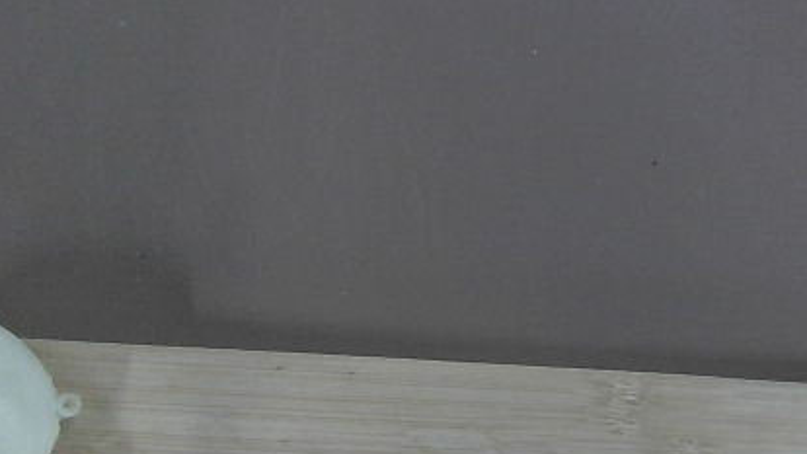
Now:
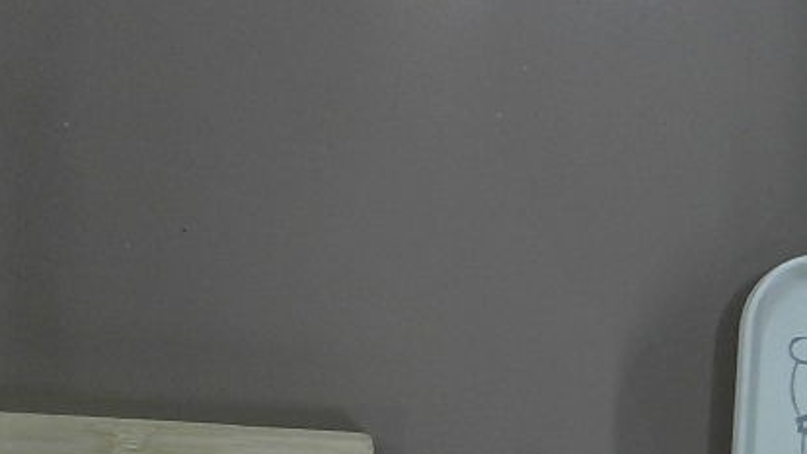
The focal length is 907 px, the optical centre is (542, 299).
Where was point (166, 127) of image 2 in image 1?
[633, 54]
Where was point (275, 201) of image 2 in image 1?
[747, 129]
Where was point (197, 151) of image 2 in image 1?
[666, 77]
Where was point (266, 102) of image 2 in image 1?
[732, 20]
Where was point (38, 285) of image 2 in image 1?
[514, 229]
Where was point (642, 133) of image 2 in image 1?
out of view
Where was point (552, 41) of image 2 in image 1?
out of view
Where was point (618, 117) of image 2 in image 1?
out of view
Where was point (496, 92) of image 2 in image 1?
out of view
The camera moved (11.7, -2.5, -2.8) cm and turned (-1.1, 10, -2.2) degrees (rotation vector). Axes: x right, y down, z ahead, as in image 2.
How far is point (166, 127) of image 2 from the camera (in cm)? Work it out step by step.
Same point in image 1: (633, 54)
Lens distortion: small
Corrected for the turn = (633, 54) rotated by (1.1, -10, 2.2) degrees = (484, 37)
Disparity in x = 484 − 166 = 318 px
Pixels from centre = 484 − 542 = -58 px
Depth = (focal length × move right − pixels from centre × move ahead) ÷ disparity = (907 × 11.7 − (-58) × (-2.8)) ÷ 318 = (10611.9 − 162.4) ÷ 318 = 10449.5 ÷ 318 = 32.9 cm
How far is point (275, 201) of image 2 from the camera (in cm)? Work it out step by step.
Same point in image 1: (747, 129)
Lens distortion: small
Corrected for the turn = (747, 129) rotated by (1.1, -10, 2.2) degrees = (592, 120)
Disparity in x = 592 − 275 = 317 px
Pixels from centre = 592 − 542 = 50 px
Depth = (focal length × move right − pixels from centre × move ahead) ÷ disparity = (907 × 11.7 − 50 × (-2.8)) ÷ 317 = (10611.9 − (-140)) ÷ 317 = 10751.9 ÷ 317 = 33.9 cm
